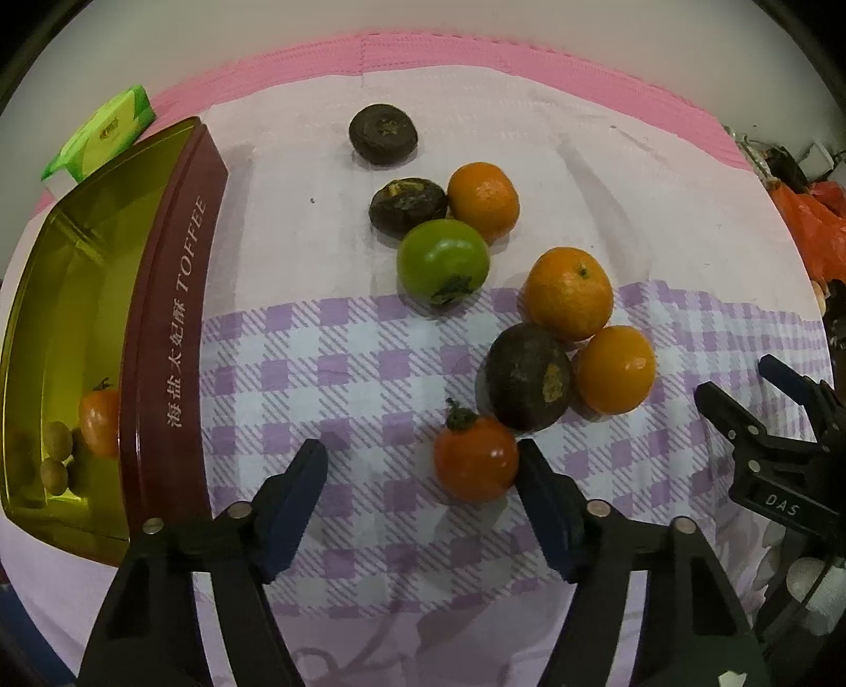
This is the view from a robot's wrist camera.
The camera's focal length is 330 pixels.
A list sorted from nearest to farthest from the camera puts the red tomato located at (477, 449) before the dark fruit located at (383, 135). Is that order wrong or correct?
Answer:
correct
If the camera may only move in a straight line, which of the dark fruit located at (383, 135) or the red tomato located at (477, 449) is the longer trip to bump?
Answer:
the dark fruit
